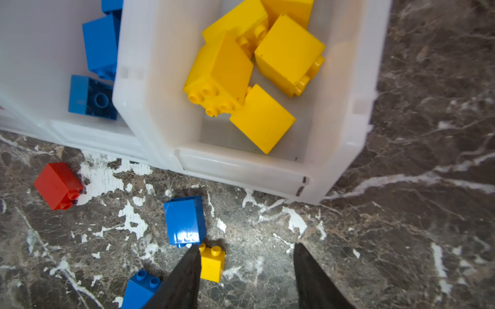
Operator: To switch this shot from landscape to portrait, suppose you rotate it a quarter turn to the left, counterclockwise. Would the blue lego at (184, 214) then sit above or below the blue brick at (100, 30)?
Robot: above
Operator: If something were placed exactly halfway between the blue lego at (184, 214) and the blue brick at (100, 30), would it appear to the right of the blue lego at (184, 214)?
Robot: no
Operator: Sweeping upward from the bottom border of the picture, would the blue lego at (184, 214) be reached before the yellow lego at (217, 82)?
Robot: yes
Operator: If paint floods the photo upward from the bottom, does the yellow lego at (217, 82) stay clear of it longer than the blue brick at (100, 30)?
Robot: no
